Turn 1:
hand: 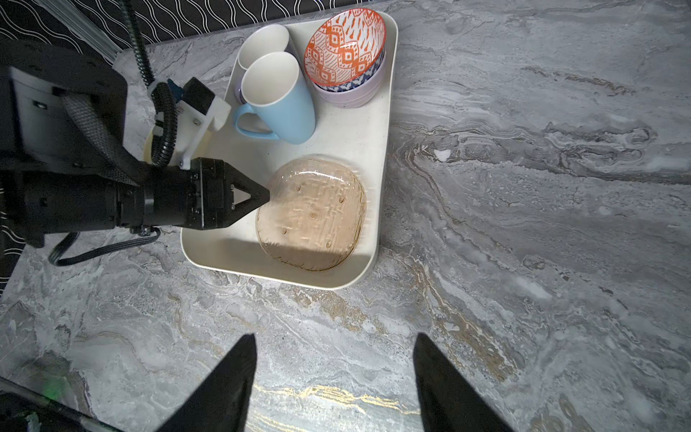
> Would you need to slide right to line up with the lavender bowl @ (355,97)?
yes
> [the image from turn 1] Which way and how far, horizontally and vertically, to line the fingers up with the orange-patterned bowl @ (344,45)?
right 2.2 centimeters; up 13.1 centimeters
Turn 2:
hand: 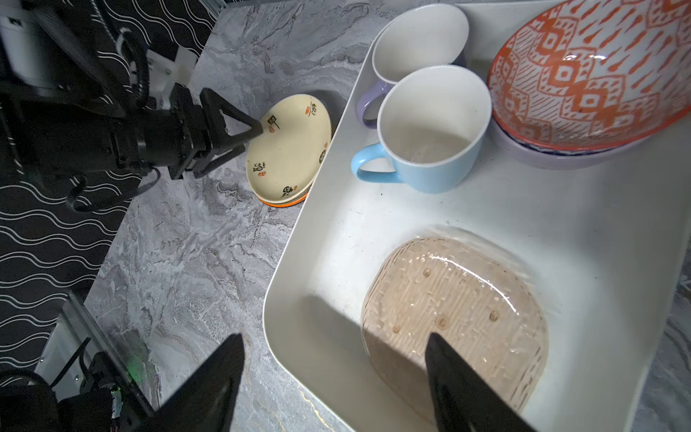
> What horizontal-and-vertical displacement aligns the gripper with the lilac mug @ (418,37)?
right 9.2 centimeters; up 12.3 centimeters
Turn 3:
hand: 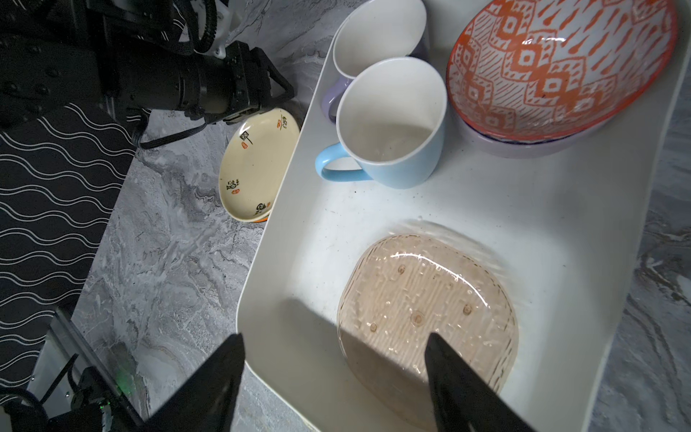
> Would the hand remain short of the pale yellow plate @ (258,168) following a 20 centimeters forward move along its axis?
yes
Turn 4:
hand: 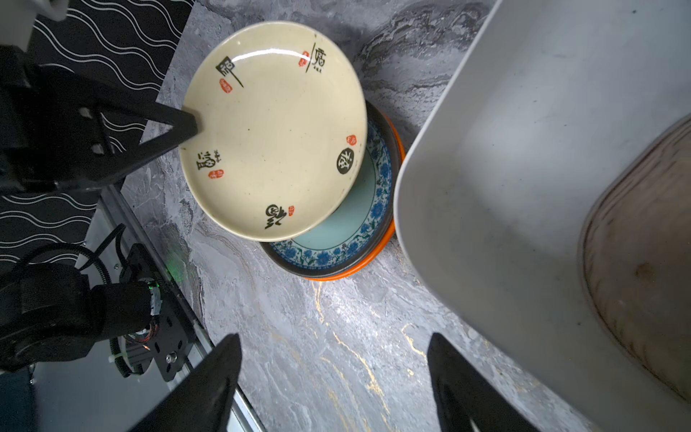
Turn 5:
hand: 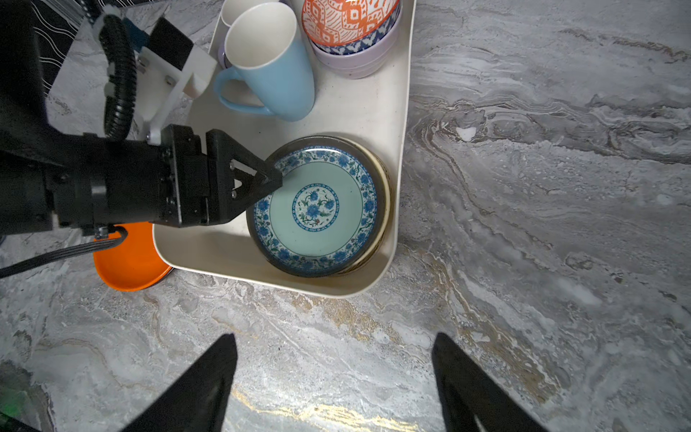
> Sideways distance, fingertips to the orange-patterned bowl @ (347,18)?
right 2.0 centimeters
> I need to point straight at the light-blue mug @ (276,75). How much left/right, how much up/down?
left 5.6 centimeters; up 9.1 centimeters
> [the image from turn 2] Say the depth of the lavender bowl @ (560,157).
18.0 centimeters
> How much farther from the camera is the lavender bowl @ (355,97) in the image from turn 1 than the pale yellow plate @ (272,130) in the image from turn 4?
14.0 centimeters
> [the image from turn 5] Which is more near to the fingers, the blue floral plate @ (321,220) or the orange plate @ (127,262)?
the blue floral plate
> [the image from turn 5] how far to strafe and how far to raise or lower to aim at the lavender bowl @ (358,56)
right 3.2 centimeters; up 10.9 centimeters
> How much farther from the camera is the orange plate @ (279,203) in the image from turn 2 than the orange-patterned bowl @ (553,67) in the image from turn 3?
13.6 centimeters
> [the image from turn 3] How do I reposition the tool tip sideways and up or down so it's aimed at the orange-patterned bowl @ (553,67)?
right 18.2 centimeters; up 9.5 centimeters
